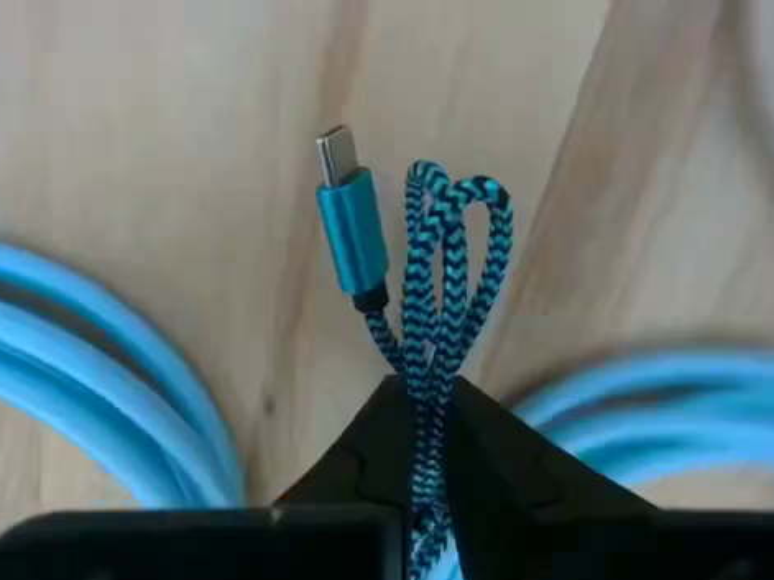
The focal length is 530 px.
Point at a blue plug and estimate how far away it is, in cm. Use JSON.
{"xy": [349, 222], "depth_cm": 8.9}
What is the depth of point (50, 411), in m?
0.108
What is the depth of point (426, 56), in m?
0.091
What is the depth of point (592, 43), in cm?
9.2
